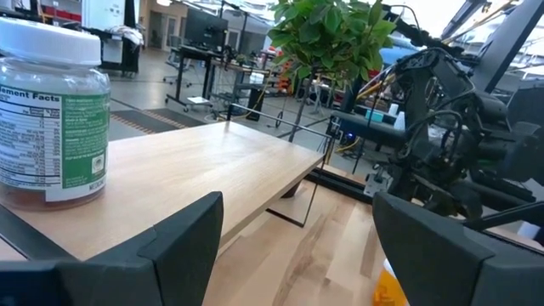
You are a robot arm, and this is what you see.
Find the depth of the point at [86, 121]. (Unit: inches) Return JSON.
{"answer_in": 6.9}
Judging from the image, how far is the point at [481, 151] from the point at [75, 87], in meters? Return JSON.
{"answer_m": 0.552}
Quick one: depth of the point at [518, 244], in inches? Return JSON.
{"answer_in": 24.1}
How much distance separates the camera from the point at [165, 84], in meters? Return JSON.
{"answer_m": 5.258}
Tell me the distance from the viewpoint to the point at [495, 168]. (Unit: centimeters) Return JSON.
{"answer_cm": 44.3}
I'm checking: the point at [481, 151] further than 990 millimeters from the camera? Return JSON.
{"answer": false}
